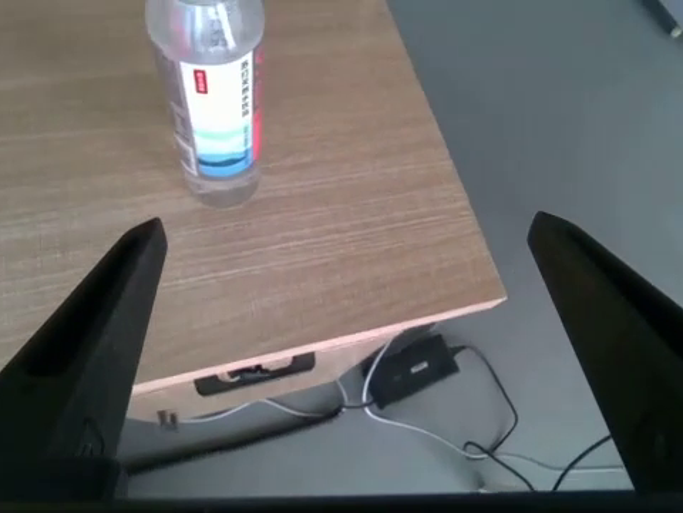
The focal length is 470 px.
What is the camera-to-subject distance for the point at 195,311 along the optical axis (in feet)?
0.974

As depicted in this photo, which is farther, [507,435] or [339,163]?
[507,435]

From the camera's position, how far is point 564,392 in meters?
1.118

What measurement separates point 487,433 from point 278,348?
89.5 centimetres

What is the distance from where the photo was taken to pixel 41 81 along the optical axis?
0.343 m

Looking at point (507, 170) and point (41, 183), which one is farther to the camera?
point (507, 170)

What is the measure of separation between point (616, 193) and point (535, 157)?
0.252m

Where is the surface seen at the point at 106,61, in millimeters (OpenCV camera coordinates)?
(-194, -160, 361)

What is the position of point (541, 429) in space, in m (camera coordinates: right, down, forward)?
(0.448, 0.391, 1.070)

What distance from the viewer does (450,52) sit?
1.503 m

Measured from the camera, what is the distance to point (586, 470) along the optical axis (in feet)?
3.446

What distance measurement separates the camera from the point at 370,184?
35.8cm

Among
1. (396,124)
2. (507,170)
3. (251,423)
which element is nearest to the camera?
(396,124)

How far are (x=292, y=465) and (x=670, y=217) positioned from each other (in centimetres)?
125.4

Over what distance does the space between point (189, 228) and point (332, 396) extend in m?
0.769

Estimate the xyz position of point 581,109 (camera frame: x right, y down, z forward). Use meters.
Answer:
(0.753, -0.467, 1.500)

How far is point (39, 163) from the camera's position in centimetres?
31.7

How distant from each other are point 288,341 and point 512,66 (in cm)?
152.0

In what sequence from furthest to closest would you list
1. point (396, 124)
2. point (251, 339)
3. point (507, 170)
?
point (507, 170) → point (396, 124) → point (251, 339)

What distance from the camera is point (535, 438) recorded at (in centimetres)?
106.0

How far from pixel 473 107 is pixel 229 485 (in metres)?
1.217

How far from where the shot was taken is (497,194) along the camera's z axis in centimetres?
131.3

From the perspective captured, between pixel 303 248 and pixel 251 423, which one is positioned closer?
pixel 303 248
